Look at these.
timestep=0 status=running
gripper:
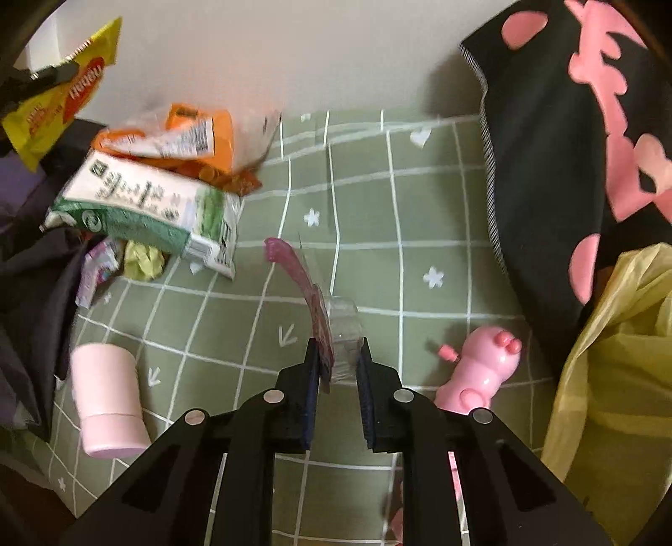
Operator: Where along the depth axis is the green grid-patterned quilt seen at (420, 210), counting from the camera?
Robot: about 16.3 centimeters
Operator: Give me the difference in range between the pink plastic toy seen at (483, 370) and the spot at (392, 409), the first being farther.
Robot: about 4.6 centimeters
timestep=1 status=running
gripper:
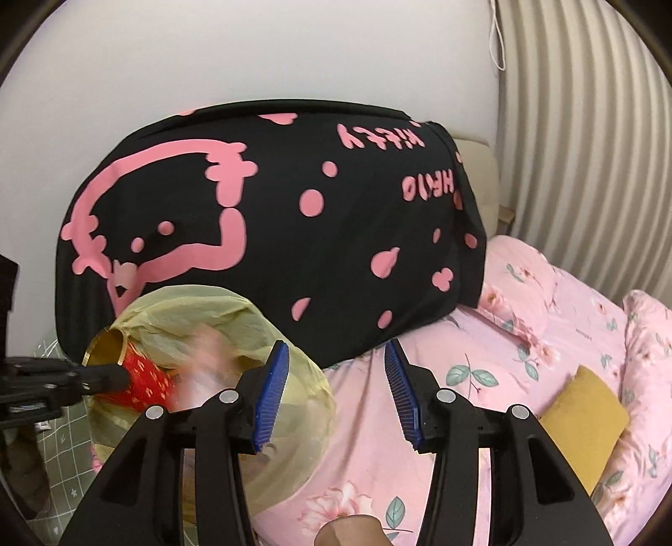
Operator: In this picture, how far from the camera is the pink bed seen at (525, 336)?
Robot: about 61.5 centimeters
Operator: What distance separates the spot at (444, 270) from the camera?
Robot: about 73.5 centimeters
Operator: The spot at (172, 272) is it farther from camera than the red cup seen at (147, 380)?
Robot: yes
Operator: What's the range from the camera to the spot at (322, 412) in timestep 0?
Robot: about 13.5 centimeters
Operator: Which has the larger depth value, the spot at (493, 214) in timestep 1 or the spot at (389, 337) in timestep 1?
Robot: the spot at (493, 214) in timestep 1
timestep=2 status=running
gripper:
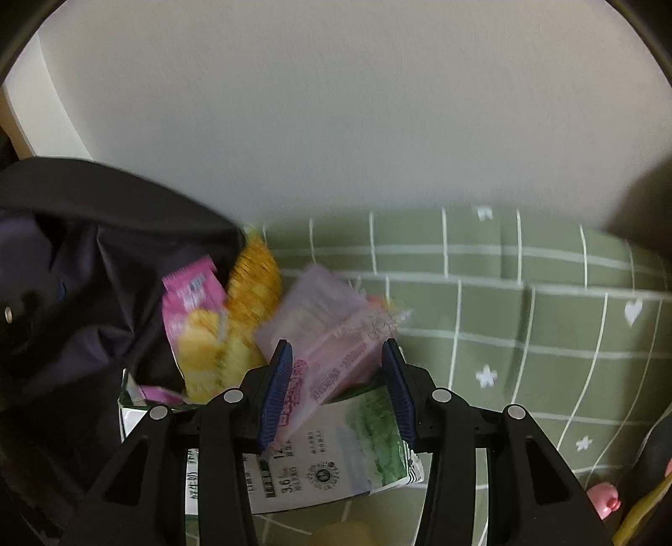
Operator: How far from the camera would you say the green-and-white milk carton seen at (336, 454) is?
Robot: about 9.4 centimeters
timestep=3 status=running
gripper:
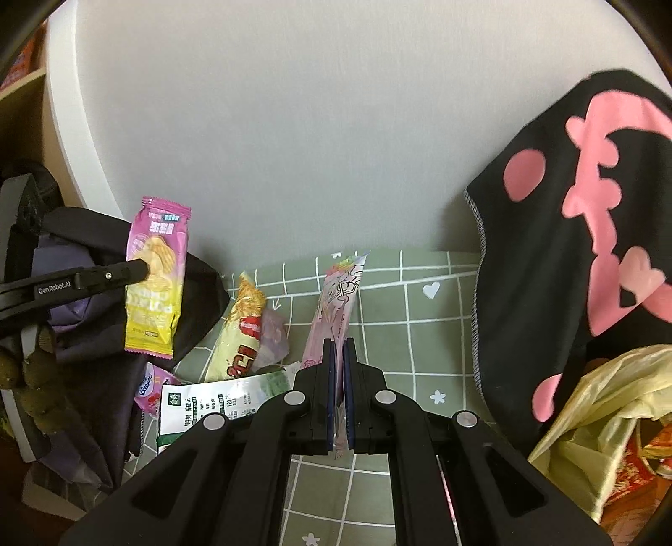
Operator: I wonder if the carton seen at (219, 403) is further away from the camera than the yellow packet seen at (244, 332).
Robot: no
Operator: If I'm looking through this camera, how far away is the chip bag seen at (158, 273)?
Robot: about 18.4 centimeters
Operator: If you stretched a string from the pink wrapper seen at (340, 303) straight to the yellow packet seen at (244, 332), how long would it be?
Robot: about 18.3 centimeters
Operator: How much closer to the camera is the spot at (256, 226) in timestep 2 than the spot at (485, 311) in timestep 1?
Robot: 50.1 centimeters
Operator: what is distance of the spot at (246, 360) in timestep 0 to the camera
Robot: about 15.2 centimeters
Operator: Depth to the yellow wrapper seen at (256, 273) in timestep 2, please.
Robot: about 17.5 centimeters
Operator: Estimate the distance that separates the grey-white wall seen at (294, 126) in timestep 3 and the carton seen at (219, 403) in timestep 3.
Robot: about 26.6 centimeters
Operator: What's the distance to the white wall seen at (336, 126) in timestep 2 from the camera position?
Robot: about 11.5 centimeters
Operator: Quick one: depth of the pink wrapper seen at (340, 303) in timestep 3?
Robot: about 13.3 centimeters
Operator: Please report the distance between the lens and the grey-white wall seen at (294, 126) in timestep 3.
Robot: about 20.0 centimeters
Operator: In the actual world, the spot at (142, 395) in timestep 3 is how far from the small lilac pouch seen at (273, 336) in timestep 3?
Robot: about 19.5 centimeters
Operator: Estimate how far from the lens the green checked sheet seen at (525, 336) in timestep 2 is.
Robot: about 11.9 centimeters
